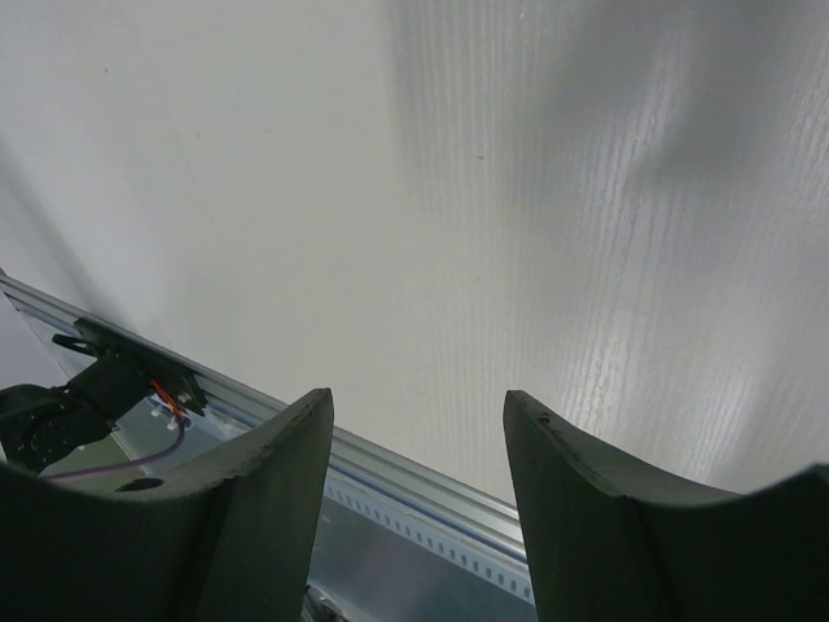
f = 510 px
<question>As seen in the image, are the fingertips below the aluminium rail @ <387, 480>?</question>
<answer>no</answer>
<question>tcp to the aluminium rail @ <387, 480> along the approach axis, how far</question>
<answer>97 mm</answer>
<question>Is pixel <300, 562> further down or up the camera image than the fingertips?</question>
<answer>down</answer>
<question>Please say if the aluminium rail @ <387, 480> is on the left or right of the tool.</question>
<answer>left</answer>
